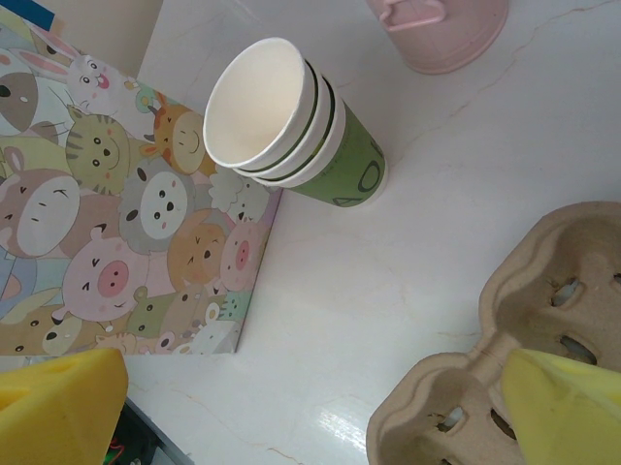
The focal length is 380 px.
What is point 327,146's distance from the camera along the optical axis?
0.242 metres

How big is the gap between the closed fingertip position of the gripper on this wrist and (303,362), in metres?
0.262

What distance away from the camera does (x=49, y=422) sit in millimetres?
69

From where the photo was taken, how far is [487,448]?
23.5cm

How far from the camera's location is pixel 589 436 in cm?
6.7

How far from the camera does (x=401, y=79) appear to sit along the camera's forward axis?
35.0 centimetres

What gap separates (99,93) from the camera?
0.250 m

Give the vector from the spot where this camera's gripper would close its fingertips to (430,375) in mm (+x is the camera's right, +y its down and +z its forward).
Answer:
(71, 52, 133)

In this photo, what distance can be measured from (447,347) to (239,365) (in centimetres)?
21.1

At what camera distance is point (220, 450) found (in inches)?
14.80

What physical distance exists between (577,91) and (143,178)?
12.31 inches

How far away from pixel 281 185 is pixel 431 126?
147mm

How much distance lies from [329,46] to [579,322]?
34.8 cm

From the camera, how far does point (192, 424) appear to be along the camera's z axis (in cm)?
40.7

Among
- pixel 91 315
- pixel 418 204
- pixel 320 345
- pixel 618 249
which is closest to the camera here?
pixel 618 249

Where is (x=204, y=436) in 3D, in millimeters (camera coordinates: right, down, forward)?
(-109, 213, 394)

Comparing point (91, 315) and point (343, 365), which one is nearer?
point (91, 315)

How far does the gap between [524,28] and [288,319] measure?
313 millimetres

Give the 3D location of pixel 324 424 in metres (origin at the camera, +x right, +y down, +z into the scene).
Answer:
(0.013, 0.161, 0.317)

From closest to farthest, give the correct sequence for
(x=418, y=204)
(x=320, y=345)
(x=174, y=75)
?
(x=418, y=204) < (x=320, y=345) < (x=174, y=75)

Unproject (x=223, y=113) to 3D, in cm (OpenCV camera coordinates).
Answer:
(-6.1, -8.5, 27.1)

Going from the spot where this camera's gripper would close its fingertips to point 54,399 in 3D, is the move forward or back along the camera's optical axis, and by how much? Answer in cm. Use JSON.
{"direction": "back", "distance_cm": 2.3}

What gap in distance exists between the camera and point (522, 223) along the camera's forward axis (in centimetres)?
26.4

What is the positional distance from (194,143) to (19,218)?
134mm

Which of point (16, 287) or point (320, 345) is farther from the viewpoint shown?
point (320, 345)

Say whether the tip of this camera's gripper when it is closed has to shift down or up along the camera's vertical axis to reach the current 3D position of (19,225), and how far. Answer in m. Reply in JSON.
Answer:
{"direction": "up", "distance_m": 0.038}

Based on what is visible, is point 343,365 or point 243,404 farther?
point 243,404
